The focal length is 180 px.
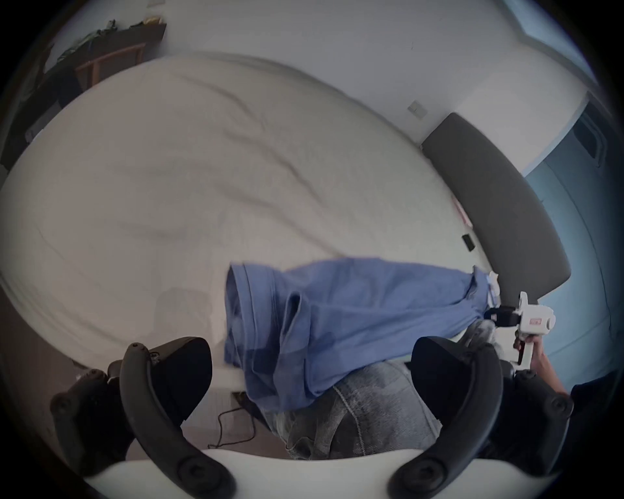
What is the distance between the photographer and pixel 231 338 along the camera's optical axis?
0.125 m

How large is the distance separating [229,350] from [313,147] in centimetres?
35.6

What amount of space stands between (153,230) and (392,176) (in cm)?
53.1

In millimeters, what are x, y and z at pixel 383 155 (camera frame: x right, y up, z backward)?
(233, 315, -531)

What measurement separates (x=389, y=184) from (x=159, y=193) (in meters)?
0.459

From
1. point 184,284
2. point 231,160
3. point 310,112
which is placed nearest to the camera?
point 184,284

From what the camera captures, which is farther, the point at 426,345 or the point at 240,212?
the point at 240,212

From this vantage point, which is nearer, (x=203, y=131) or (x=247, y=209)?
(x=247, y=209)

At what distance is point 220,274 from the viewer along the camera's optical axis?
0.484 ft

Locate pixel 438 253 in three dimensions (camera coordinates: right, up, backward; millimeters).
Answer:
(310, -8, -385)

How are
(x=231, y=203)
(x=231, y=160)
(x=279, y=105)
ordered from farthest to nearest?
(x=279, y=105)
(x=231, y=160)
(x=231, y=203)

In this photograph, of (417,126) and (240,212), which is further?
(417,126)

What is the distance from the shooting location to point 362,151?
44.9 cm

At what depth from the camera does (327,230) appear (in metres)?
0.230

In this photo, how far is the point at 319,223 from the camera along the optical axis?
230 millimetres

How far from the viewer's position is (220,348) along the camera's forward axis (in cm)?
12.1

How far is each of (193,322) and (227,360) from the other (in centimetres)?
4.0

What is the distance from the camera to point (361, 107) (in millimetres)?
938

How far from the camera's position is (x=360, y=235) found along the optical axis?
0.257 m

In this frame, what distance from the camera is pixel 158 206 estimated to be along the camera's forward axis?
0.464 feet

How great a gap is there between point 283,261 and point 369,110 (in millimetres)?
1341

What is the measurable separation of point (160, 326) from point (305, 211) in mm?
198

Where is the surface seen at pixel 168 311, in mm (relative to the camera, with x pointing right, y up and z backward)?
(-114, -48, -112)
